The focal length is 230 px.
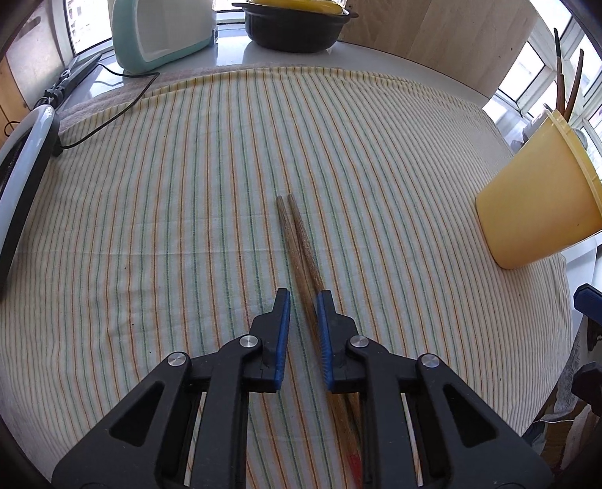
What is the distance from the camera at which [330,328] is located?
0.09 metres

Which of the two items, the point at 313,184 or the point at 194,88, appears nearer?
the point at 313,184

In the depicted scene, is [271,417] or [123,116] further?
[123,116]

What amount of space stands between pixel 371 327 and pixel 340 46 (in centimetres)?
44.5

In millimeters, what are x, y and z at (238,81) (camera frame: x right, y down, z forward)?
(-68, -174, 200)

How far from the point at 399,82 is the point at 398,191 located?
22.5cm

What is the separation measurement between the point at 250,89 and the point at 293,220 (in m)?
0.16

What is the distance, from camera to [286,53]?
0.26 metres

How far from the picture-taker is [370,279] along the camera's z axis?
0.478 ft

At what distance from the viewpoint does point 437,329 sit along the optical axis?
140mm

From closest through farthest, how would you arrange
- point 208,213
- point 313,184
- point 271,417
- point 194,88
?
point 271,417 < point 208,213 < point 313,184 < point 194,88

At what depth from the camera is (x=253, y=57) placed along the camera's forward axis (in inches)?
9.36

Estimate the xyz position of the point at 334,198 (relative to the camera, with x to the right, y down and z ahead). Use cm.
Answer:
(2.3, -3.3, 16.3)

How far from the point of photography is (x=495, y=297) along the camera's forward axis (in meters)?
0.16

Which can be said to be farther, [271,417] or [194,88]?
[194,88]

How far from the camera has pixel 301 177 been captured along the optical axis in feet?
0.54

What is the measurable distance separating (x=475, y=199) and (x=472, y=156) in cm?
8.8

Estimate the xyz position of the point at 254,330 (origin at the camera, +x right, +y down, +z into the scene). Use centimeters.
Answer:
(-1.9, 3.5, 8.8)

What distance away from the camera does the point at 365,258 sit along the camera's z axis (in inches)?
5.92

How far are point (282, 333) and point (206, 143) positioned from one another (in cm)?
15.2

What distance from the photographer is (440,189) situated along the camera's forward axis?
19.2 cm

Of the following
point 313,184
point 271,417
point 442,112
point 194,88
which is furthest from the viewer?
point 442,112

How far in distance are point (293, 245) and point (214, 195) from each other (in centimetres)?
6.3
